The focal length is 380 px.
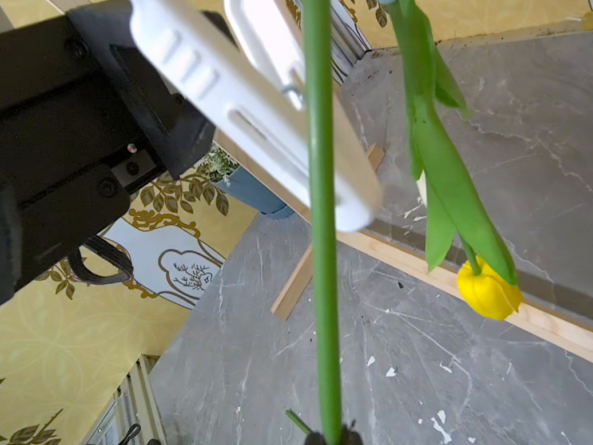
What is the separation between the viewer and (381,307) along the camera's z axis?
431 millimetres

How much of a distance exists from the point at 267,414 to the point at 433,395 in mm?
216

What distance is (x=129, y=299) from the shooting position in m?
0.76

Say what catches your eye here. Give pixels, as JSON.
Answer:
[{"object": "white peg", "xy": [239, 83]}]

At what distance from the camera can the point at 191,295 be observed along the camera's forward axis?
2.674 feet

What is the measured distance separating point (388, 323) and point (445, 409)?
4.15 inches

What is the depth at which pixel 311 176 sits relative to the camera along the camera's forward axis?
68mm

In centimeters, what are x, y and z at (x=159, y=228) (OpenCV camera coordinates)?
(-25.5, 1.2, 75.2)

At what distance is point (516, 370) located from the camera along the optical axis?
0.990 ft

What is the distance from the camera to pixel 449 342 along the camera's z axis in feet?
1.16

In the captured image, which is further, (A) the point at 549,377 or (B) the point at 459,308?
(B) the point at 459,308

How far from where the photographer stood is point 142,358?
782mm

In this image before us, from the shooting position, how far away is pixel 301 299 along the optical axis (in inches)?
21.12

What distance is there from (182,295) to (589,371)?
0.70m

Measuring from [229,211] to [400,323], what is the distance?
1.611 feet

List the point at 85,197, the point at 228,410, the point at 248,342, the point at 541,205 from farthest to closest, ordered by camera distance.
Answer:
the point at 248,342 > the point at 228,410 > the point at 541,205 > the point at 85,197

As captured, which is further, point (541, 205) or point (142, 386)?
point (142, 386)

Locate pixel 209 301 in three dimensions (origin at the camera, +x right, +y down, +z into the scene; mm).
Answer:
(-155, 135, 713)
